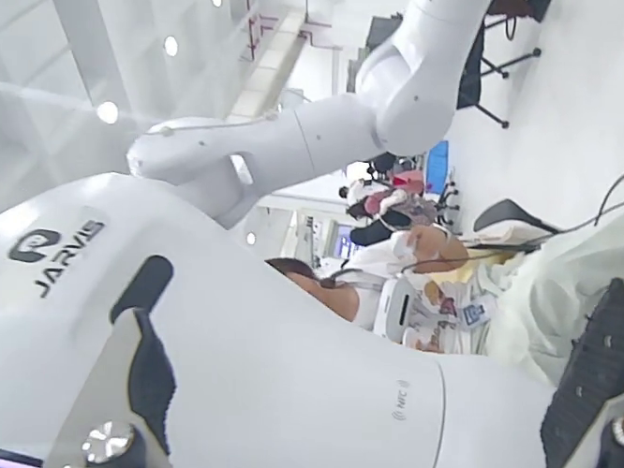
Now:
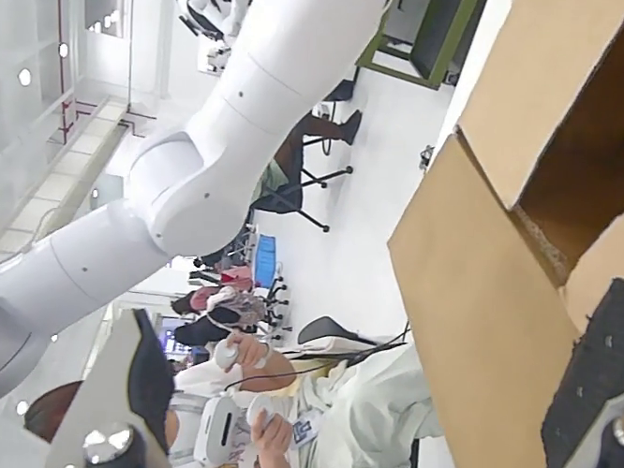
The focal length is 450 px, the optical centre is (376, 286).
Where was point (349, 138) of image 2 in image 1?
[538, 15]
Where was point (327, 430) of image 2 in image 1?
[499, 315]
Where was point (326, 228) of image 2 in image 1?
[505, 124]
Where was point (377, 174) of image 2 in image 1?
[571, 53]
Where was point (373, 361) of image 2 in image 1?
[559, 241]
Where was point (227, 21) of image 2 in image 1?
out of view
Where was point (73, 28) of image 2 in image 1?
out of view
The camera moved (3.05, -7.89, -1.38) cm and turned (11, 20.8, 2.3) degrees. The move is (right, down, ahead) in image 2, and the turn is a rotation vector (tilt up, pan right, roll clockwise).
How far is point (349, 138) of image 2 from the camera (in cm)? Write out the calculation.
Same point in image 1: (538, 15)
Lens distortion: too large to triangulate
Depth ≈ 319.3 cm
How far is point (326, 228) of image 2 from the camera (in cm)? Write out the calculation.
Same point in image 1: (505, 124)
Lens distortion: small
With the camera's turn undone = (505, 124) rotated by (-11, -20.8, -2.3) degrees = (331, 219)
Disparity in y = 219 − 228 = -9 px, too small to triangulate
Depth ≈ 349.7 cm
